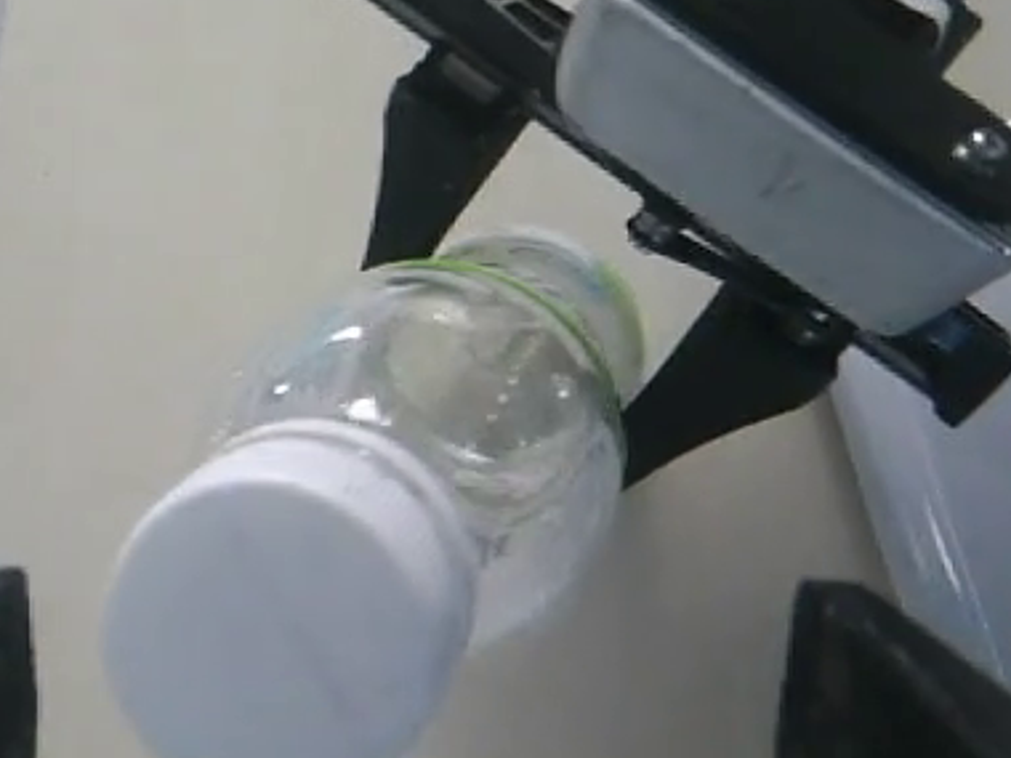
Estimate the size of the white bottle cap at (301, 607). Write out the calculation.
Actual span: about 4.1 cm
Edges: (157, 752), (432, 477)
Span in pixels = sqrt((432 - 157)^2 + (752 - 477)^2) = 389 px
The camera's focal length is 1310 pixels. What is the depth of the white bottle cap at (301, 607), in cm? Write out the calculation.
Depth = focal length * actual span / span in pixels = 1310 * 4.1 / 389 = 13.8 cm
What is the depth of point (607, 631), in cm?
34.6
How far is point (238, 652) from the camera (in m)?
0.134
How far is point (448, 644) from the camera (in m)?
0.136
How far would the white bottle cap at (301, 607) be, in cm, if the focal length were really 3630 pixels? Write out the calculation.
Depth = focal length * actual span / span in pixels = 3630 * 4.1 / 389 = 38.3 cm
